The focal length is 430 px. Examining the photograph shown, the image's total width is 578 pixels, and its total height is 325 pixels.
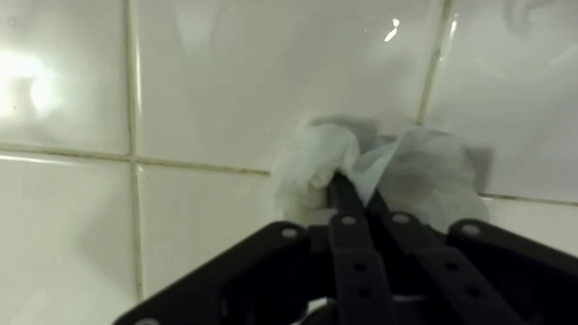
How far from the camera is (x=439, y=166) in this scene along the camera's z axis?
16.8cm

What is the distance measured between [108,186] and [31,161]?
33 mm

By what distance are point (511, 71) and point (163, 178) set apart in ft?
0.460

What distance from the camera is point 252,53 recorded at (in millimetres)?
155

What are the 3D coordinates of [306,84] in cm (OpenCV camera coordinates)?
(0.6, -2.9, 15.9)

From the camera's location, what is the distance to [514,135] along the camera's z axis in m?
0.166

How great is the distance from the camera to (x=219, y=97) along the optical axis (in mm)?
162

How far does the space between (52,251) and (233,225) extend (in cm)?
8.5

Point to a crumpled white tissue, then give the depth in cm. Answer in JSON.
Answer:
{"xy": [431, 168], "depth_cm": 16.8}

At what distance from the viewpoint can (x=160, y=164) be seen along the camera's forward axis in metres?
0.174

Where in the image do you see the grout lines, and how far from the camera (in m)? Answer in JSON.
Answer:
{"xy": [133, 159], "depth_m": 0.173}

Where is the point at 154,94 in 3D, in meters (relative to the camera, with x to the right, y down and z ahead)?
(-0.052, -0.026, 0.162)

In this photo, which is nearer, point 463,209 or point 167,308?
point 167,308

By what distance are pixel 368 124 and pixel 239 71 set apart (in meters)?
0.053

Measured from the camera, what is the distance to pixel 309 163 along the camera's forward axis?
0.165 metres

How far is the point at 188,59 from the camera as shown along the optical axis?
156mm

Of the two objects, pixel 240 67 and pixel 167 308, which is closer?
pixel 167 308

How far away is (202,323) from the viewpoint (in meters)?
0.088

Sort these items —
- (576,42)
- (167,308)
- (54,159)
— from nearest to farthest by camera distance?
(167,308)
(576,42)
(54,159)
